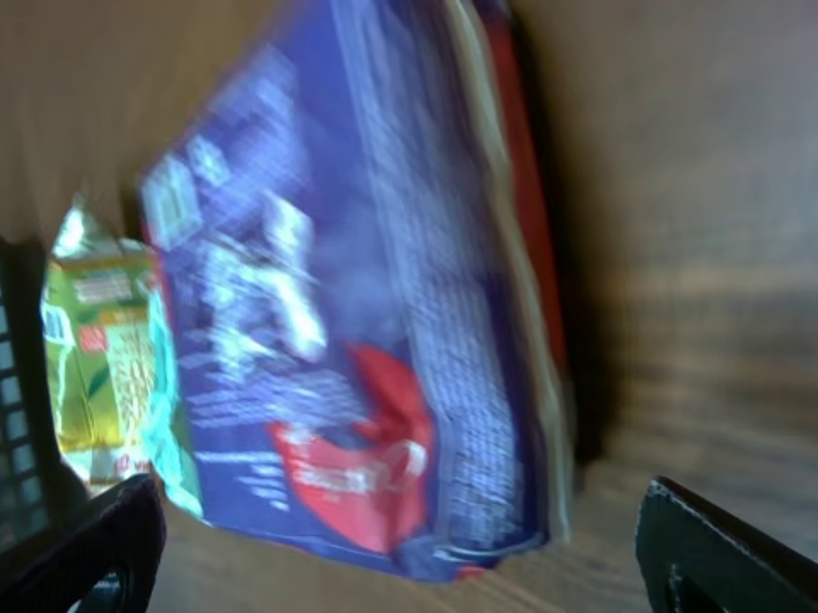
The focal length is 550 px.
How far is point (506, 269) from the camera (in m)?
0.11
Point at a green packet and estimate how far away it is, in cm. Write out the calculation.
Pixel: (97, 288)
Opposite edges: (45, 343), (151, 341)
Size in the image = sqrt((151 - 45)^2 + (343 - 341)^2) = 106 px
Real size: about 5.6 cm
Distance from the camera = focal length * real size / size in the image = 550 * 5.6 / 106 = 29.1 cm
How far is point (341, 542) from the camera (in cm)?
13.1
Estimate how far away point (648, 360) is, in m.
0.12
